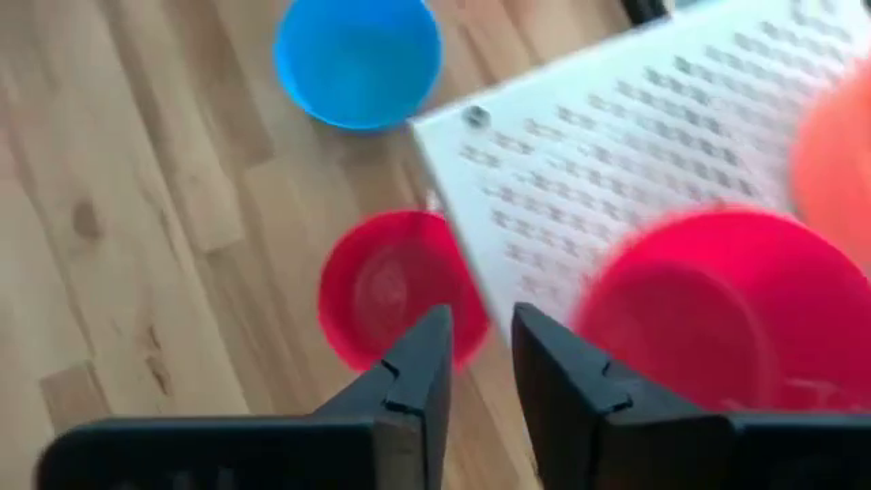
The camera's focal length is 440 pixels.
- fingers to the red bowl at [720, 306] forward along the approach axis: 6.6 centimeters
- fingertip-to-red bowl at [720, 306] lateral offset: 10.5 centimeters right
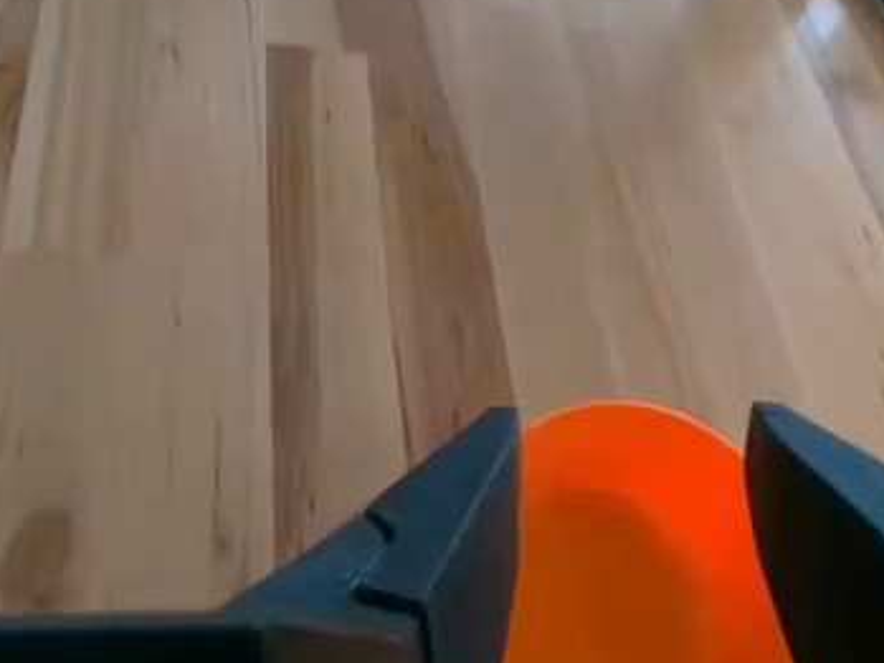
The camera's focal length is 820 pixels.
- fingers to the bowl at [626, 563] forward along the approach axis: 14.2 centimeters
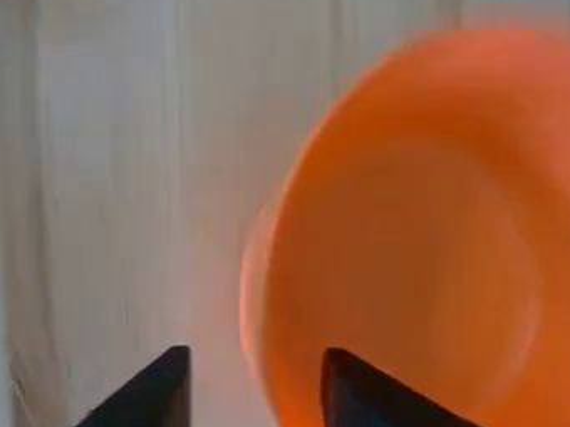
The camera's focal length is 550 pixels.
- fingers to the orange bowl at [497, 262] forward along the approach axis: 4.0 centimeters
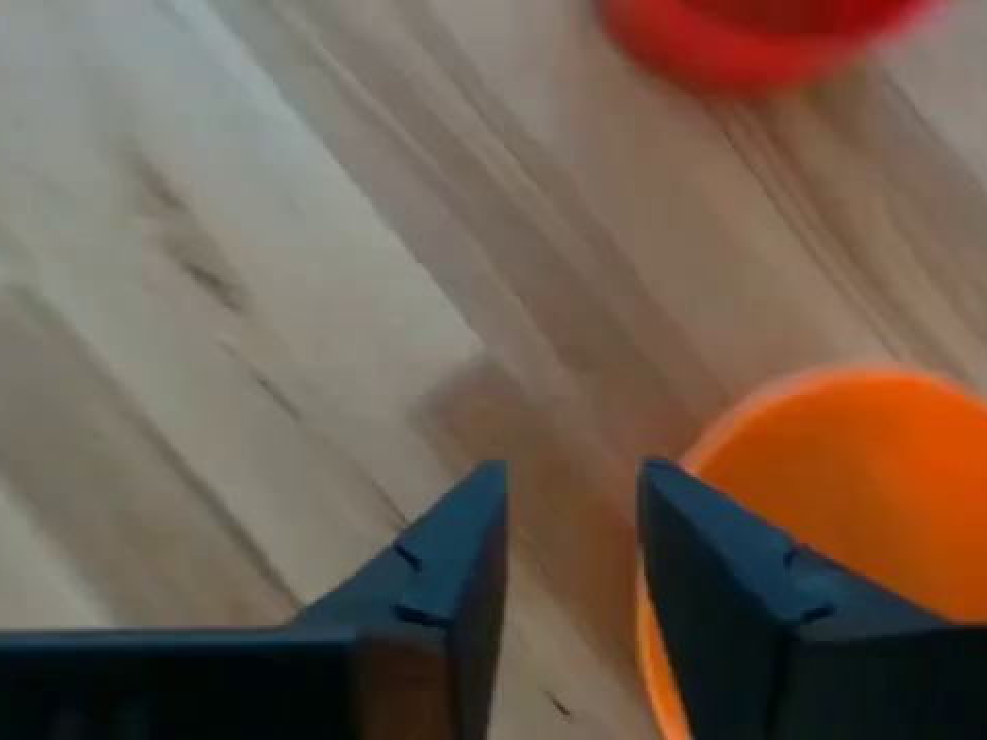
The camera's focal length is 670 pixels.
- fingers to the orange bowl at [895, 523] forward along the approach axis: 6.9 centimeters
